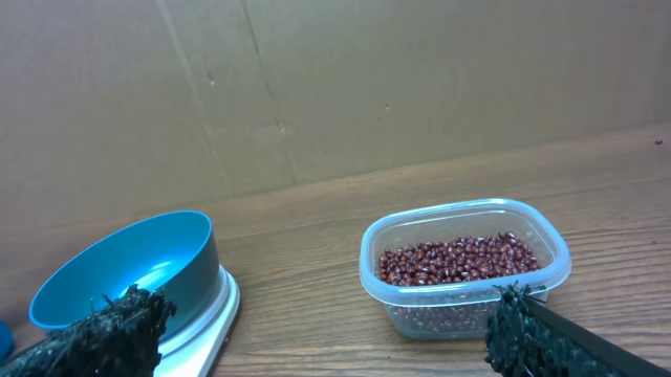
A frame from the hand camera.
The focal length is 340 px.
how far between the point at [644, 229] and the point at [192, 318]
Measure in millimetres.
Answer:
Just about 456 mm.
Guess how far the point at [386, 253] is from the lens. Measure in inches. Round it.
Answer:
Roughly 13 in from the viewpoint.
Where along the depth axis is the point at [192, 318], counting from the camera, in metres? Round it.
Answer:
About 0.32 m from the camera.
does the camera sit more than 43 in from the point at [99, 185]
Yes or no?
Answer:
no
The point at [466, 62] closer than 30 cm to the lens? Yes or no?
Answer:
no
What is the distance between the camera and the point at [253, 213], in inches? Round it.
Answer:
I'd estimate 23 in.
